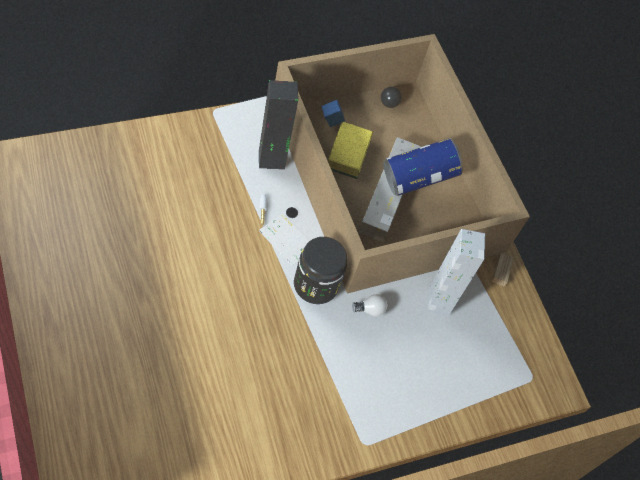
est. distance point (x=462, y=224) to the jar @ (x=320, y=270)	0.3 m.
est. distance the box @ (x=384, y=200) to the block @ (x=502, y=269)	0.2 m.
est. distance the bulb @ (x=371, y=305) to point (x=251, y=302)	0.2 m.
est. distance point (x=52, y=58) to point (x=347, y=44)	0.9 m.
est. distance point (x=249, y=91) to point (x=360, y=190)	1.2 m.
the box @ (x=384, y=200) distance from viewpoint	1.6 m.
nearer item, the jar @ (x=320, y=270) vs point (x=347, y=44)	The jar @ (x=320, y=270).
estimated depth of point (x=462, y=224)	1.6 m.
